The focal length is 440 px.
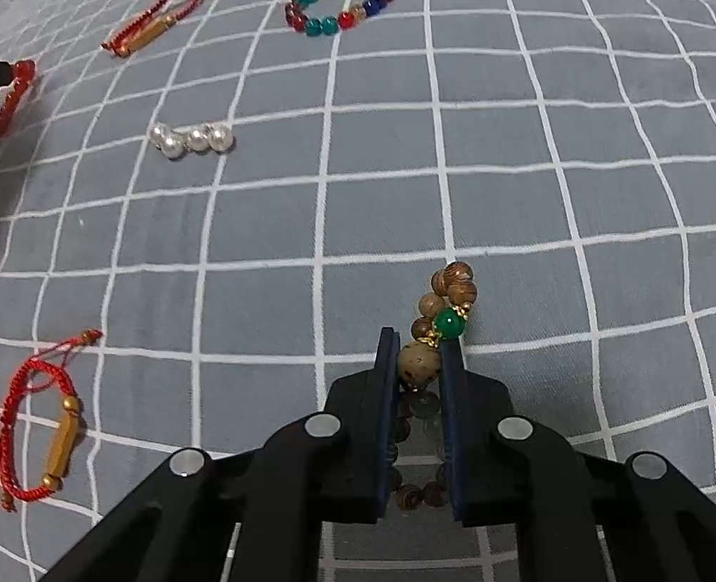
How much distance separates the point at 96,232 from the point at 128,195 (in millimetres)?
25

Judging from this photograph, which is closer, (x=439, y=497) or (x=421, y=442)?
(x=439, y=497)

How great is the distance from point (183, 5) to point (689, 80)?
34.1cm

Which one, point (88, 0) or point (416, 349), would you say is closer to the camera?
point (416, 349)

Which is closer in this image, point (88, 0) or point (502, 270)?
point (502, 270)

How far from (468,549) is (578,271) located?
108mm

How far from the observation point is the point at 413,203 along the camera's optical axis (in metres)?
0.17

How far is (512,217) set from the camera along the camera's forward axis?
0.526 feet

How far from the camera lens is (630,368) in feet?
0.44

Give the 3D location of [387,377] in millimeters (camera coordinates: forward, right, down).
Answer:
(97, 6, 19)

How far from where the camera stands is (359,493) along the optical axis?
0.221ft

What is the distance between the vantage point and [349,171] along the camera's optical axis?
0.18 meters

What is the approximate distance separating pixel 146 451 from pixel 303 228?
0.11 metres

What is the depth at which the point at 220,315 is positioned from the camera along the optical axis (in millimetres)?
165

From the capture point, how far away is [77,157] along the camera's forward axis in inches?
8.20

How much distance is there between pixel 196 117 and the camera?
20.2cm

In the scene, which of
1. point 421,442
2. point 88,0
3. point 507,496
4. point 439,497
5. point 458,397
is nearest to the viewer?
point 507,496

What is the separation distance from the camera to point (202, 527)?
6.1 centimetres

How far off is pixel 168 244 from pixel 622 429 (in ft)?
0.63

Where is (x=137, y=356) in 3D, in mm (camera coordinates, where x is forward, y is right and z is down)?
(164, -92, 29)

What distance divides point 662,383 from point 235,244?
0.17m

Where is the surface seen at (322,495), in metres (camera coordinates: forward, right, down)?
(0.068, -0.007, 0.035)

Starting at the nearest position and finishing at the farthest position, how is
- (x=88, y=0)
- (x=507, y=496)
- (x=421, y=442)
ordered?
(x=507, y=496) → (x=421, y=442) → (x=88, y=0)
